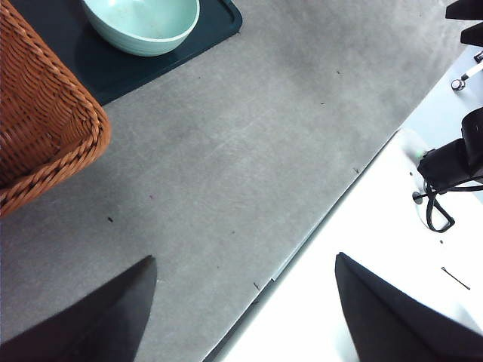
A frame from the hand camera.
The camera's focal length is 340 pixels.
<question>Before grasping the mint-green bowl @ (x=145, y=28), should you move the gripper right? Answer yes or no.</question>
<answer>No</answer>
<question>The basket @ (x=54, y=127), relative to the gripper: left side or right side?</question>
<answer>left</answer>
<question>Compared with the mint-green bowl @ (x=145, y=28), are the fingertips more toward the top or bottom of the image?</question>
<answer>Bottom</answer>
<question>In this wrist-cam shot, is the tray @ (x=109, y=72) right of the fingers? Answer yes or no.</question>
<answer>No</answer>
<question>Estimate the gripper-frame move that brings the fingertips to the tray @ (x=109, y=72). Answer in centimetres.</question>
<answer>14.6 left, 5.2 up and 27.6 forward</answer>
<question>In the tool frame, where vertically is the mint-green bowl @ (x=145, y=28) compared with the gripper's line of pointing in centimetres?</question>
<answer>9.8 up</answer>
